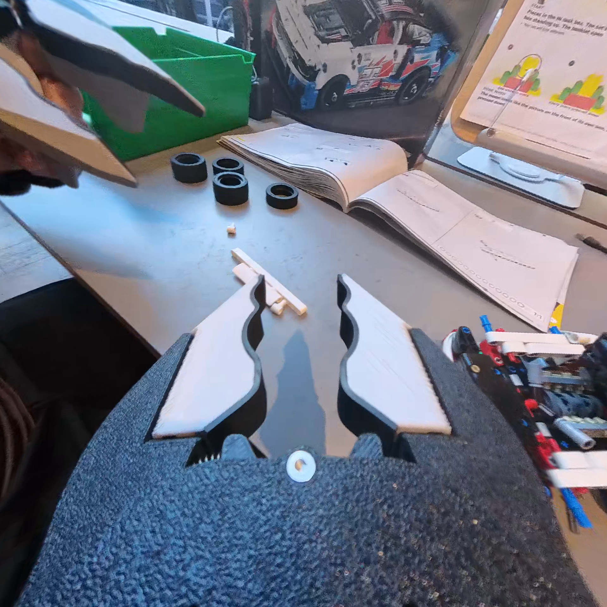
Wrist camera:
- Find the depth of pixel [292, 338].
- Looks like 21.0 centimeters.
- Checking: how far is pixel [567, 204] from my camera right now?
- That's 45.0 centimeters.
- How far does pixel [98, 25] lie from the point of view of this shot?
- Roughly 16.1 centimeters from the viewpoint.
